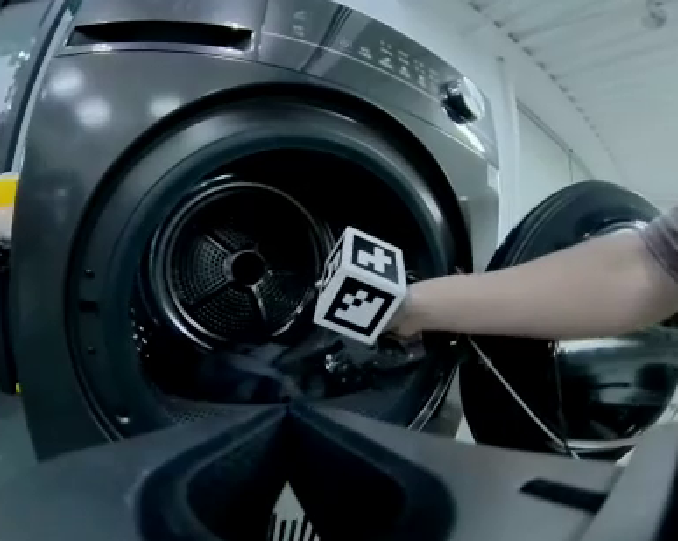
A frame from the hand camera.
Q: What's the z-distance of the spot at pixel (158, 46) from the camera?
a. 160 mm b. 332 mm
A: a.
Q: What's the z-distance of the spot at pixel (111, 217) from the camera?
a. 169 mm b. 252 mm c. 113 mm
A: a.
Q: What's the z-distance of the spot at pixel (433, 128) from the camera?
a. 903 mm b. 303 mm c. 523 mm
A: b.
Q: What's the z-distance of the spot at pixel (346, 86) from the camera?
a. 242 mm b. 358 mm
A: a.
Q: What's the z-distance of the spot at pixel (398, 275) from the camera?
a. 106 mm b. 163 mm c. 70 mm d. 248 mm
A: d.
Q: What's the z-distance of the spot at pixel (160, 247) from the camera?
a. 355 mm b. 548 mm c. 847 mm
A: b.
